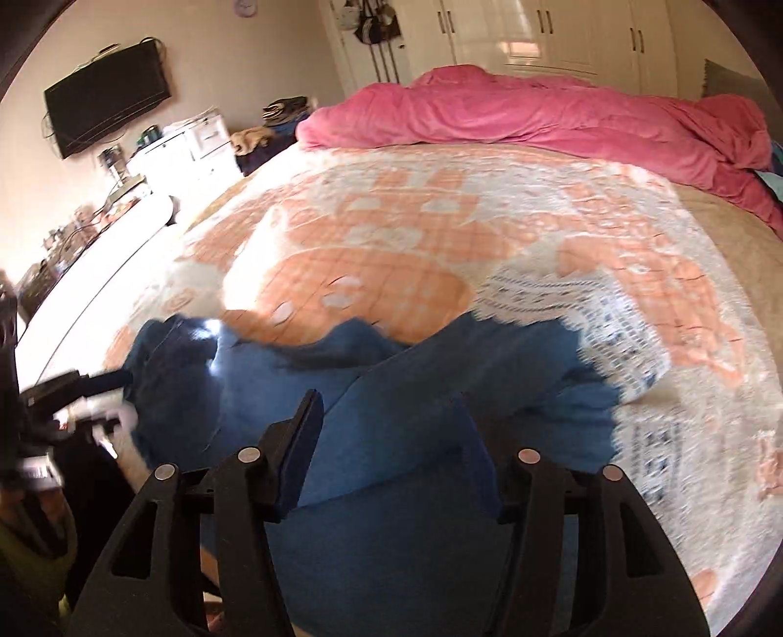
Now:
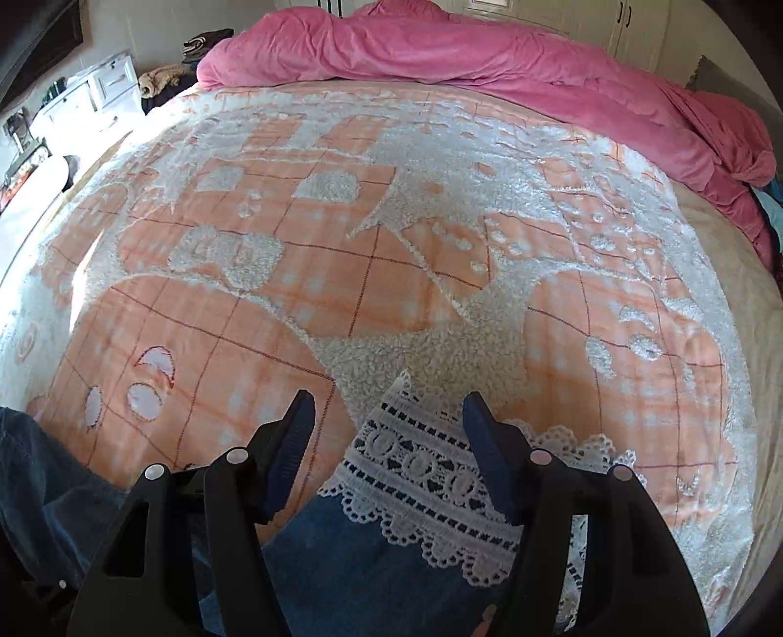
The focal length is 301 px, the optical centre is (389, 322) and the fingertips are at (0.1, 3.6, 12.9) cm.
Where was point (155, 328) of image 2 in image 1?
[343, 268]
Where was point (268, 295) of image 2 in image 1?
[420, 250]
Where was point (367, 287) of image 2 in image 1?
[474, 244]
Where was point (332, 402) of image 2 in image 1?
[463, 285]
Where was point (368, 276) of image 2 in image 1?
[473, 240]
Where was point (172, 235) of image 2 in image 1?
[341, 229]
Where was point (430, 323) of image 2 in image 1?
[508, 256]
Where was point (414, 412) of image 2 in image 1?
[505, 275]
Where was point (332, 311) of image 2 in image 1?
[457, 253]
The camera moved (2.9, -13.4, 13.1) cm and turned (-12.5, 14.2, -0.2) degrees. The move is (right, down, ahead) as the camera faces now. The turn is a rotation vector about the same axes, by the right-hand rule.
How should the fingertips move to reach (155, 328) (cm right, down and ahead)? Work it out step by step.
Same point in image 1: (343, 268)
Lens distortion: large, but it has little effect on this depth
With the camera's turn undone = (343, 268) rotated by (12.5, -14.2, 0.2) degrees = (256, 188)
Disparity in y = 188 - 328 = -140 px
Pixels from centre = 188 - 322 = -134 px
Depth = (focal length * move down - pixels from centre * move ahead) / disparity = (301 * (-13.4) - (-134) * 13.1) / (-140) = (-4033.4 - (-1755.4)) / (-140) = -2278 / (-140) = 16.3 cm
Right of the camera ≈ -16.4 cm
Down from the camera ≈ 0.4 cm
Offset = (right, down, depth) - fingertips = (-16.4, 0.4, 16.3) - (0.1, 3.6, 12.9) = (-16.5, -3.2, 3.4) cm
Between the fingers? no
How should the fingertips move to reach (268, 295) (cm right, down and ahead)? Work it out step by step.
Same point in image 1: (420, 250)
Lens distortion: small
With the camera's turn undone = (420, 250) rotated by (12.5, -14.2, 0.2) degrees = (345, 175)
Disparity in y = 175 - 295 = -120 px
Pixels from centre = 175 - 322 = -147 px
Depth = (focal length * move down - pixels from centre * move ahead) / disparity = (301 * (-13.4) - (-147) * 13.1) / (-120) = (-4033.4 - (-1925.7)) / (-120) = -2107.7 / (-120) = 17.6 cm
Right of the camera ≈ -7.5 cm
Down from the camera ≈ -1.6 cm
Offset = (right, down, depth) - fingertips = (-7.5, -1.6, 17.6) - (0.1, 3.6, 12.9) = (-7.6, -5.2, 4.7) cm
Between the fingers? no
